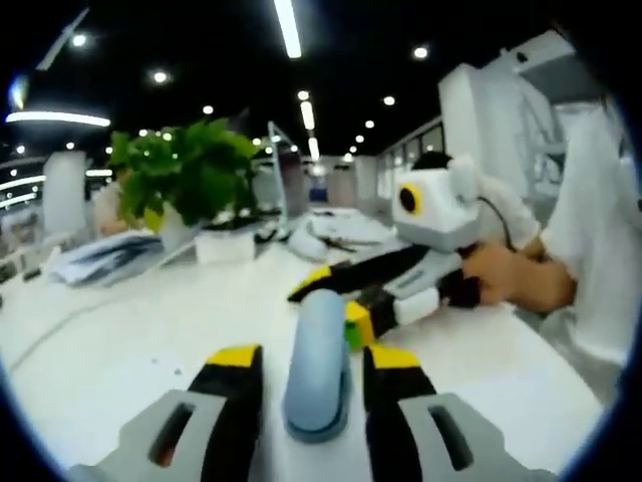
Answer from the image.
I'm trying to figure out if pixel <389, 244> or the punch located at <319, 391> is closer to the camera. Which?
the punch located at <319, 391>
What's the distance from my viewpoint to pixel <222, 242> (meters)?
roughly 0.305 m
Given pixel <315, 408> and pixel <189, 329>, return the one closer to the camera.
pixel <315, 408>
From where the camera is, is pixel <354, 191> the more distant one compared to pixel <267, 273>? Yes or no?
yes
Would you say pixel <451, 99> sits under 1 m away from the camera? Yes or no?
no
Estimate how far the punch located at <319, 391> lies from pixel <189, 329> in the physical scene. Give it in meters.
roughly 0.139 m
